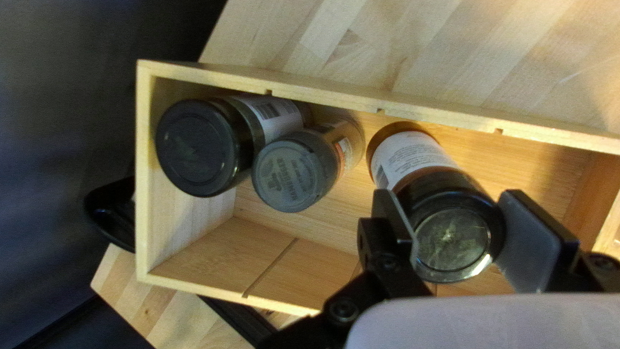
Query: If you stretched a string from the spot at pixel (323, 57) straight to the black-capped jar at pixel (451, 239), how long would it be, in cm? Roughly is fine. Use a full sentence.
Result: The distance of the spot at pixel (323, 57) from the black-capped jar at pixel (451, 239) is about 20 centimetres.
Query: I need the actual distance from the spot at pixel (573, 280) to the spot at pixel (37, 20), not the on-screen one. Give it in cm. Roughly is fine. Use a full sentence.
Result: A straight line from the spot at pixel (573, 280) to the spot at pixel (37, 20) would be 45 centimetres long.
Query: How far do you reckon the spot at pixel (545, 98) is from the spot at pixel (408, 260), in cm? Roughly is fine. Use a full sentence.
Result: The actual distance between the spot at pixel (545, 98) and the spot at pixel (408, 260) is close to 21 centimetres.
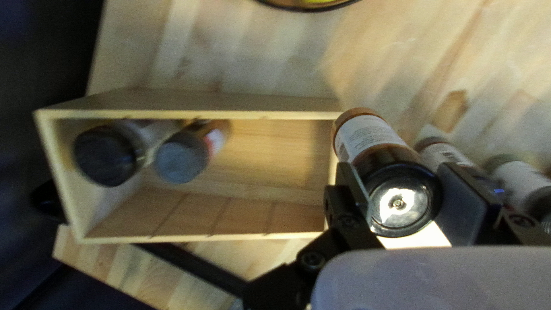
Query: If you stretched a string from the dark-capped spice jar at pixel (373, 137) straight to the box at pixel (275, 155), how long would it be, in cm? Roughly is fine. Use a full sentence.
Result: The distance of the dark-capped spice jar at pixel (373, 137) from the box at pixel (275, 155) is about 21 centimetres.
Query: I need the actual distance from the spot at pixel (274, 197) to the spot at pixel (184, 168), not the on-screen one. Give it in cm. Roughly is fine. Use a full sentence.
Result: A straight line from the spot at pixel (274, 197) to the spot at pixel (184, 168) would be 16 centimetres long.
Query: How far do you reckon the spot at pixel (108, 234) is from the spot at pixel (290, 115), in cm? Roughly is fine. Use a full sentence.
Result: The actual distance between the spot at pixel (108, 234) and the spot at pixel (290, 115) is close to 24 centimetres.
